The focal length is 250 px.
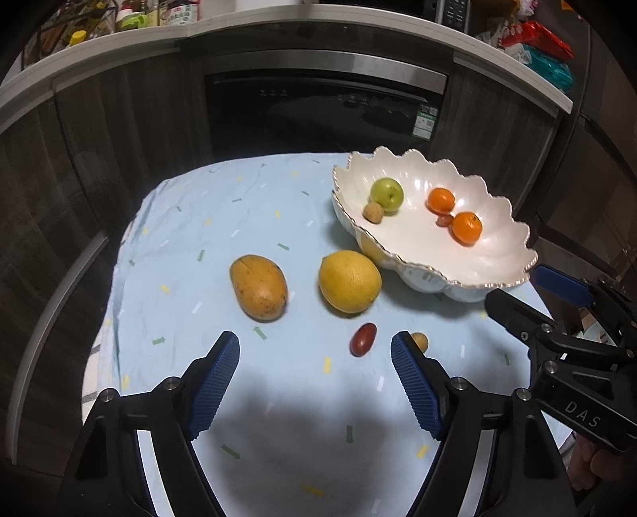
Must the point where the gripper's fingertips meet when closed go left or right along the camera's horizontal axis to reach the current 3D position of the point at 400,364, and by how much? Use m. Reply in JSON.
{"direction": "right", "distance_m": 0.039}

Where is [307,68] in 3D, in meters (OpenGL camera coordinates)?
(-0.019, 0.450, -0.409)

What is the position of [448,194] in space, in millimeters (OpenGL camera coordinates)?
(203, 115, -321)

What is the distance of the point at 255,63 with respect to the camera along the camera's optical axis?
409 millimetres

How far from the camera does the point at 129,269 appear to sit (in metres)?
0.233

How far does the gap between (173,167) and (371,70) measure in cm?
54.3

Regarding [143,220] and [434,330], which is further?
[143,220]

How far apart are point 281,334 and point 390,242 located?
0.172 meters

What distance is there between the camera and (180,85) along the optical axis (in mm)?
422

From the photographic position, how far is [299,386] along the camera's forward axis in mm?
184

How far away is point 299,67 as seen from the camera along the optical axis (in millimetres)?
408

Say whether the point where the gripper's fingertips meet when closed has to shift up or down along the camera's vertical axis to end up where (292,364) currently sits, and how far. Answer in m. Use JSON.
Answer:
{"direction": "down", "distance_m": 0.045}

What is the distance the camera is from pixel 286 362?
19.7cm

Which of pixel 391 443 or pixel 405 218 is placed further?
pixel 405 218

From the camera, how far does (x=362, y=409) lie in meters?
0.173

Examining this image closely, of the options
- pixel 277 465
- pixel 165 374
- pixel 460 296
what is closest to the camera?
pixel 277 465

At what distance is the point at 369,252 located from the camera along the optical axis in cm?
22.1

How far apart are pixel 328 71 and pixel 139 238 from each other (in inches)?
19.58

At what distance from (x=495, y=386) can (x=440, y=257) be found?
0.564ft

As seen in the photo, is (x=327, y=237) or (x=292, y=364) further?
(x=327, y=237)

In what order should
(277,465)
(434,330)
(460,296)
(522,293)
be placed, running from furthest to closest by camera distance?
(522,293)
(434,330)
(460,296)
(277,465)

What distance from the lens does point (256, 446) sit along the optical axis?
147mm

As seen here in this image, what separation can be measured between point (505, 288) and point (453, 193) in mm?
214

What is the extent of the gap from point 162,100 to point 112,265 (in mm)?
403

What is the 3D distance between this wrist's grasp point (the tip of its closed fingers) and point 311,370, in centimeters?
8.1

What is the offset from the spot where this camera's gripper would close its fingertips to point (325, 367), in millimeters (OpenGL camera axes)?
(8, -48, -66)

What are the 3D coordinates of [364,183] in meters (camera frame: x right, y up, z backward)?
(0.069, 0.125, -0.330)
